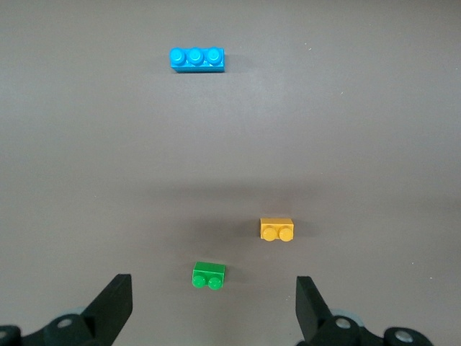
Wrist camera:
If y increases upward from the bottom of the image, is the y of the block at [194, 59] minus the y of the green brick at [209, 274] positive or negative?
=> positive
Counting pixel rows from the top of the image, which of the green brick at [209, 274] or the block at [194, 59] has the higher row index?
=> the green brick
